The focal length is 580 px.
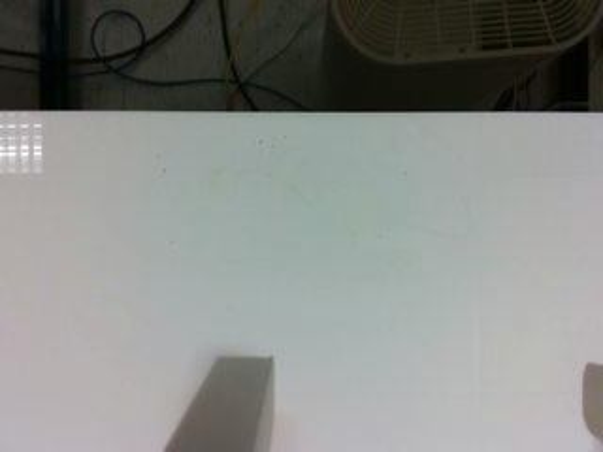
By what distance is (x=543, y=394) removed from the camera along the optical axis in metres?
0.327

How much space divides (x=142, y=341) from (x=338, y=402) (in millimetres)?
114

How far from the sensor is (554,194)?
0.330 metres

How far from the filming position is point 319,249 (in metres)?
0.325

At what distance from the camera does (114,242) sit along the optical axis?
324 millimetres

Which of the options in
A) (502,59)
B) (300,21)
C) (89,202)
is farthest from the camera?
(300,21)

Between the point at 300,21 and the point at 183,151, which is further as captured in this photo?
the point at 300,21

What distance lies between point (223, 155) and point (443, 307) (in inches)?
5.94

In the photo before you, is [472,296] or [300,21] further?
[300,21]

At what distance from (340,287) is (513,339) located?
102 millimetres

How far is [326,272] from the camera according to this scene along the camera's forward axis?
32.5cm

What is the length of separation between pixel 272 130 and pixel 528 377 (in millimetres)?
200

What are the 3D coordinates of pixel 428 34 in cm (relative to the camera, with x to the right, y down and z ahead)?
(19.6, -29.5, 90.3)

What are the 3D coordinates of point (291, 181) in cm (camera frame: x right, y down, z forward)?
(-0.6, -2.4, 32.5)

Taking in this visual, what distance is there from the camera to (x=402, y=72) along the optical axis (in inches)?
36.96

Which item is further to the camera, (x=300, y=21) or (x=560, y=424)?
(x=300, y=21)

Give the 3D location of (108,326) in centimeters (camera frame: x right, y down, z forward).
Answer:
(-10.8, 5.7, 32.4)

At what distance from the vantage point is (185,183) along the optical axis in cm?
32.5

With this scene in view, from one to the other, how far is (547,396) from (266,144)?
21.2 cm

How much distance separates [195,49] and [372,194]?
1.069 metres

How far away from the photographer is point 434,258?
1.069 ft

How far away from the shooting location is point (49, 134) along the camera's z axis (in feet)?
1.067

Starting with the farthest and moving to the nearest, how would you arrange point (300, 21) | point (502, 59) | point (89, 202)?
point (300, 21), point (502, 59), point (89, 202)
